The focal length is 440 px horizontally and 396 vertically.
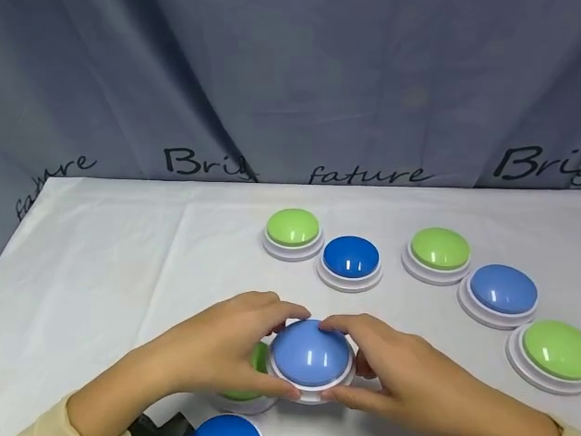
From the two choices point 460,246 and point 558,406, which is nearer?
point 558,406

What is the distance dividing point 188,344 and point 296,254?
0.282 metres

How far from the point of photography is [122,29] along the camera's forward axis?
50.8 cm

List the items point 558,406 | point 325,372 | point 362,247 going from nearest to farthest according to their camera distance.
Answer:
point 325,372, point 558,406, point 362,247

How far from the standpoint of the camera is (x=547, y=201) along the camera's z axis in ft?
2.239

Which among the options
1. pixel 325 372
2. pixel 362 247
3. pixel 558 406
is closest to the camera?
pixel 325 372

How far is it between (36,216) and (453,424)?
640 mm

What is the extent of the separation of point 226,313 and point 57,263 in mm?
356

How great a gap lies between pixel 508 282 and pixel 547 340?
8.7cm

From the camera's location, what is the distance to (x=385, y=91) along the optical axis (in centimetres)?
58.2

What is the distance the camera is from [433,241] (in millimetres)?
590

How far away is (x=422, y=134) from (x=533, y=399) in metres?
0.388

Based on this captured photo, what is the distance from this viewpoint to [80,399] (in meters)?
0.333

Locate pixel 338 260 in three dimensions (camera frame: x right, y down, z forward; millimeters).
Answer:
(64, 63, 587)

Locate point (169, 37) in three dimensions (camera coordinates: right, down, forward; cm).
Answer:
(-14.2, -23.5, 51.4)

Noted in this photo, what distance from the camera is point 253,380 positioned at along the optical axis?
375 mm

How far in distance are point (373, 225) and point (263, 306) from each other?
30.8 centimetres

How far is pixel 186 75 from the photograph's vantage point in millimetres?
559

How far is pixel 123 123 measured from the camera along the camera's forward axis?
632 millimetres

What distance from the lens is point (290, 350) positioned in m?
0.417

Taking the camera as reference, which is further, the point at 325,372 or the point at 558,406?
the point at 558,406

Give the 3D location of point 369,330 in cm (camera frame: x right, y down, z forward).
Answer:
(6.7, 10.7, 37.4)
